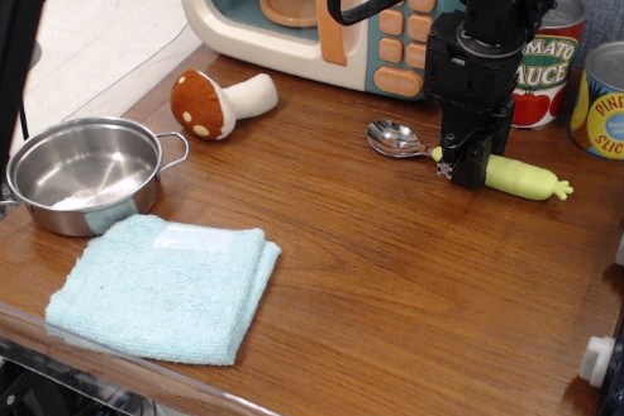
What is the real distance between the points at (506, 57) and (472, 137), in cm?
5.7
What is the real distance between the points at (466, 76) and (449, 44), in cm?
2.2
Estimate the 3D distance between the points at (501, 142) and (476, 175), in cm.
4.0
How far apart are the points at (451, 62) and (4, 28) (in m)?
0.338
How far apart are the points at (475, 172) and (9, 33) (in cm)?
36.8
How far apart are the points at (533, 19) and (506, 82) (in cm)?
5.4
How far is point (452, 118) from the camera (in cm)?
46.7
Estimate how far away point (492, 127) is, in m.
0.512
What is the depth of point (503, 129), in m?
0.509
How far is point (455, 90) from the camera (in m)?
0.470
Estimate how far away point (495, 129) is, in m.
0.512
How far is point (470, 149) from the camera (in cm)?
47.9
